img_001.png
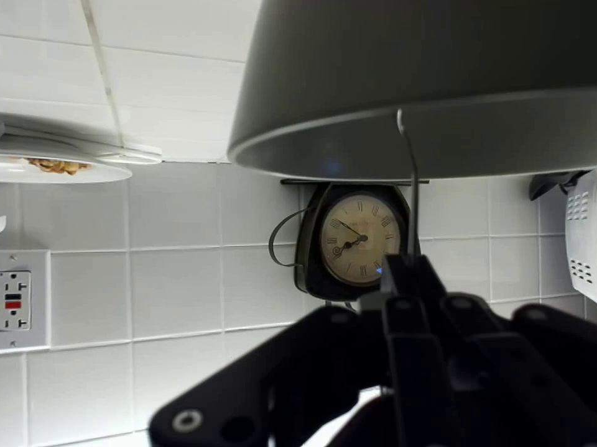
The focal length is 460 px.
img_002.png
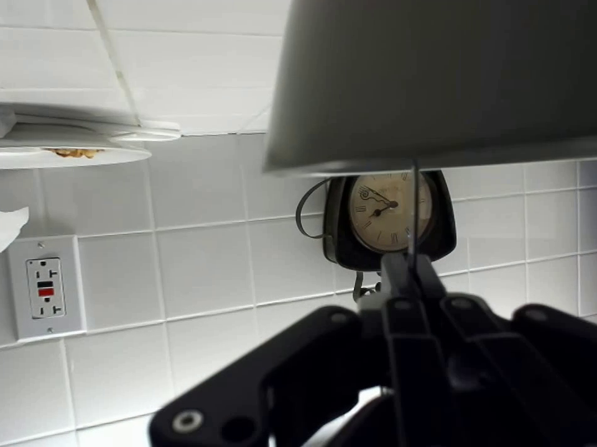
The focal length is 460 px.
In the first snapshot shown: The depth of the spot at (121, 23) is 0.20 m.
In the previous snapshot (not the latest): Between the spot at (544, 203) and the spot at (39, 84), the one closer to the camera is the spot at (39, 84).
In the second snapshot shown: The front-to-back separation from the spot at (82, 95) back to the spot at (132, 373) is 0.24 m.
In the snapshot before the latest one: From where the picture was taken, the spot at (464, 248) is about 0.72 m away.
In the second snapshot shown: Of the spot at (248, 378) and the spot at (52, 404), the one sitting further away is the spot at (52, 404).
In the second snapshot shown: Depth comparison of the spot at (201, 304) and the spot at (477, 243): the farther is the spot at (477, 243).
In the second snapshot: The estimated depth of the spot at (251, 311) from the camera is 0.59 m.
